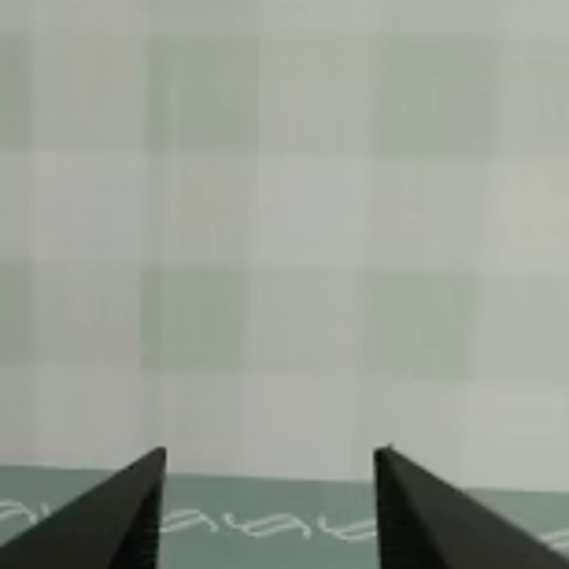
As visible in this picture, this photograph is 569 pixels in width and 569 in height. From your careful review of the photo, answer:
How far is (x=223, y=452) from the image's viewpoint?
0.314 metres

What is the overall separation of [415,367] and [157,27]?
14.8 cm

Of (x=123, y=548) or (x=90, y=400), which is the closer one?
(x=123, y=548)

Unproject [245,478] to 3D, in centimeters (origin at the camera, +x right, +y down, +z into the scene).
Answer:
(-1.5, 7.3, 31.4)

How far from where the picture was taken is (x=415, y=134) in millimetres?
289

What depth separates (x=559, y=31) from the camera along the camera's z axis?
0.280m

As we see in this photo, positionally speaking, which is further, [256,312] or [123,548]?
[256,312]

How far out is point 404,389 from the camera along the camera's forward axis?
11.99 inches

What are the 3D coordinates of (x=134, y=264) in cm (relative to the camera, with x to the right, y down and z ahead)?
(-5.4, -0.7, 30.5)

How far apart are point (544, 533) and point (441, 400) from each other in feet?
0.207

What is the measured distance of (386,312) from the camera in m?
0.300

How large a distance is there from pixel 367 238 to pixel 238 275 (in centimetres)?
4.8

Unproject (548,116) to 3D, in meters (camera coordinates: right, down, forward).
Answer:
(0.087, -0.056, 0.284)

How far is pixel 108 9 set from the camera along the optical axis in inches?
11.39

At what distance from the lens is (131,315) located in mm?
308

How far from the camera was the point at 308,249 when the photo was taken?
298 mm

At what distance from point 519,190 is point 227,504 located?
0.509 feet

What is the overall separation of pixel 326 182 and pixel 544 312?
8.8 cm

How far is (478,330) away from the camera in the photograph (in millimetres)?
298

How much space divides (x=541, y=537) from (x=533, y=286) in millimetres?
94

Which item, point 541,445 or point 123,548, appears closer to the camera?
point 123,548
